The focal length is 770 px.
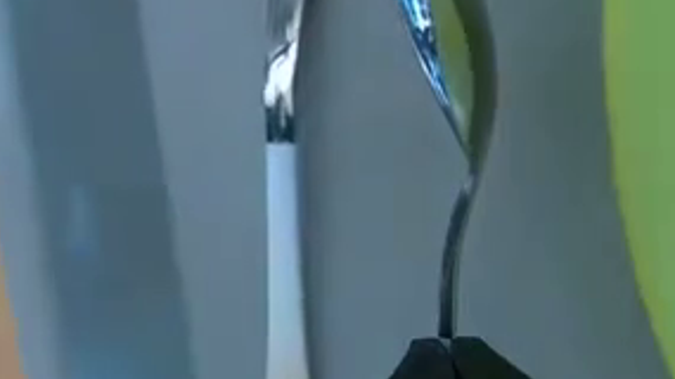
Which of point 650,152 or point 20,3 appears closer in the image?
point 650,152

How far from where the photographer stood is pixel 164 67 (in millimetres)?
141

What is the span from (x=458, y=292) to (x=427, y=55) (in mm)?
40

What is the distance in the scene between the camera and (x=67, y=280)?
145 millimetres

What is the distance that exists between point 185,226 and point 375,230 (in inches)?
1.42

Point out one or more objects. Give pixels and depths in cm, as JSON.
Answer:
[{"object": "fork", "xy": [278, 67], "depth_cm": 13.4}, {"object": "spoon", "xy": [422, 8], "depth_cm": 12.2}]

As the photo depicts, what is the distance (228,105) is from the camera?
14.0 cm

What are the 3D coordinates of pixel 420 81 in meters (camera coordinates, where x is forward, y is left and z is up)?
(0.130, -0.014, 0.018)

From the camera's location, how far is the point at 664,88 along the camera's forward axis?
100 mm

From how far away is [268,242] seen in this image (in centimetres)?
14.0

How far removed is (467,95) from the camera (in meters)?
0.124

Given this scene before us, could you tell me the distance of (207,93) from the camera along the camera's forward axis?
0.461 feet

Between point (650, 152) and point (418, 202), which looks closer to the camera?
point (650, 152)

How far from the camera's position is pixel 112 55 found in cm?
14.3

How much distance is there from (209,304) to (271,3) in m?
0.056

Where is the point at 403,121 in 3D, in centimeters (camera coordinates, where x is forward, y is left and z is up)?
(13.1, -1.1, 1.1)

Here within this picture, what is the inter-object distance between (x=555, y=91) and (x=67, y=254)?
93mm
